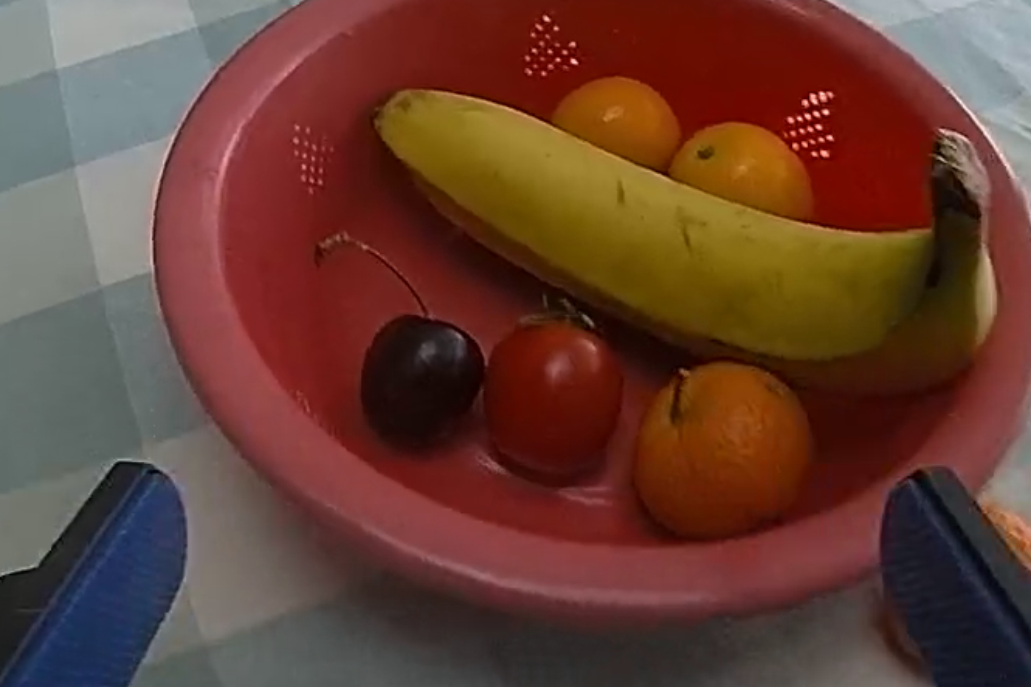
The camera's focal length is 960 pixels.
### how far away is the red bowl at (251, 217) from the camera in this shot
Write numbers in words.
twenty-one centimetres

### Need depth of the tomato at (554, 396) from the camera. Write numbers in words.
twenty centimetres

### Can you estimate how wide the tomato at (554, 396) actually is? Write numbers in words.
three centimetres

